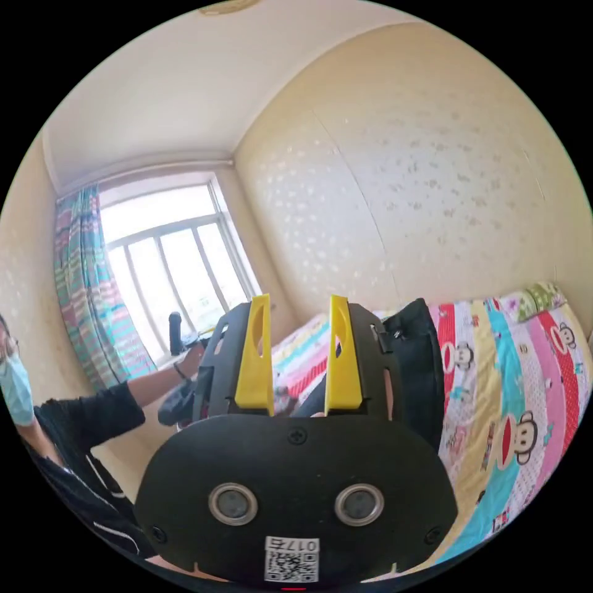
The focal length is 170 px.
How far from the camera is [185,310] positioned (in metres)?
1.823

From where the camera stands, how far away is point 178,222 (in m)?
1.857

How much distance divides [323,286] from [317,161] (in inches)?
55.54

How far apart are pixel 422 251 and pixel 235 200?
2427mm

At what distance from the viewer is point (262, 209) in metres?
2.171

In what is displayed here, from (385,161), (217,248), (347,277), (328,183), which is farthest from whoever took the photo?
(217,248)

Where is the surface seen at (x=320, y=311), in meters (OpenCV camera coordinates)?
(0.334, 0.109, 2.287)

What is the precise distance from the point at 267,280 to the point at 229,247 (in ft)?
2.506

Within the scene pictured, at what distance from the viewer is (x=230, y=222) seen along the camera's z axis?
7.211 ft

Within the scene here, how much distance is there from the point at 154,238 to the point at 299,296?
2.106 metres

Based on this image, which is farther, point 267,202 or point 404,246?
point 267,202

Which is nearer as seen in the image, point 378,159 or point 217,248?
point 378,159

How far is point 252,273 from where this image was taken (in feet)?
7.558

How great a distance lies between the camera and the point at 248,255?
7.423 ft

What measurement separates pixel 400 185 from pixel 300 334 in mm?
1743

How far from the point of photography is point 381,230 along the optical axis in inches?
53.08

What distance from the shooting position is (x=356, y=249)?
159.9 cm

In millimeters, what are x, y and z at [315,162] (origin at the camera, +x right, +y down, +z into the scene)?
(199, -1437, 1424)

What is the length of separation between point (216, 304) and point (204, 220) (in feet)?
4.028

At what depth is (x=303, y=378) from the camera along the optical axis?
1159mm

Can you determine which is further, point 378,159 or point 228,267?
point 228,267

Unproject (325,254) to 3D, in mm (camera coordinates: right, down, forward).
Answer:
(333, -539, 1860)

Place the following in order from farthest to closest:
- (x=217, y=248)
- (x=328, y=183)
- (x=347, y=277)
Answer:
(x=217, y=248) → (x=347, y=277) → (x=328, y=183)
